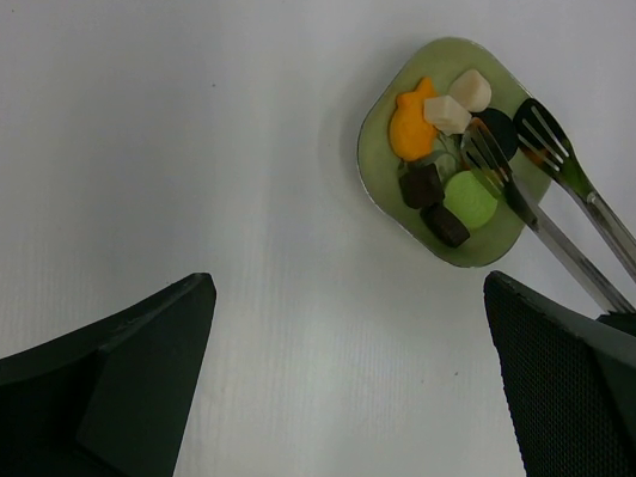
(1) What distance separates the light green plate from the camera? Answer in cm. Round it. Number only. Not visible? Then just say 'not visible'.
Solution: 32
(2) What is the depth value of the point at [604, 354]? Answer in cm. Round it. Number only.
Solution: 8
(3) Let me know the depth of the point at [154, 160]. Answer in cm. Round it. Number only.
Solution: 30
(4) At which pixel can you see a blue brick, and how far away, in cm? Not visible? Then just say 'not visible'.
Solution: not visible
